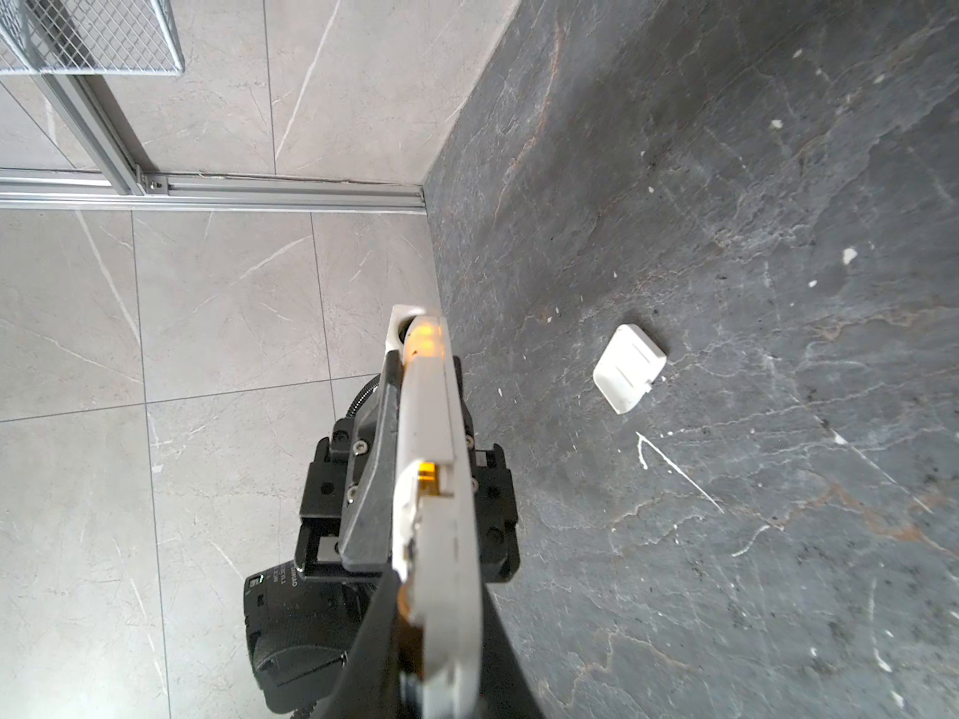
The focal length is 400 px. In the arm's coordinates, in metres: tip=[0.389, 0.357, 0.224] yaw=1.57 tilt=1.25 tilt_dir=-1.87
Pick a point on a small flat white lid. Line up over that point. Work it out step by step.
Small flat white lid: pixel (627, 368)
Where the gripper would land: (914, 457)
Error right in the picture ≈ -0.142 m
Error up in the picture ≈ 0.007 m
Picture right, in the arm's axes = (cos(yaw), sin(yaw)) = (cos(1.57), sin(1.57)) = (0.001, 1.000)
Picture up, in the arm's axes = (-sin(yaw), cos(yaw)) = (-1.000, 0.001)
Move = error right × picture right + error up × picture up = -0.142 × (0.001, 1.000) + 0.007 × (-1.000, 0.001) = (-0.007, -0.142) m
Target = tip + move = (0.389, 0.357) + (-0.007, -0.142) = (0.382, 0.215) m
Length of the move = √((-0.007)² + (-0.142)²) = 0.142 m
Already lined up (within 0.02 m)? 0.142 ≥ 0.02, so no
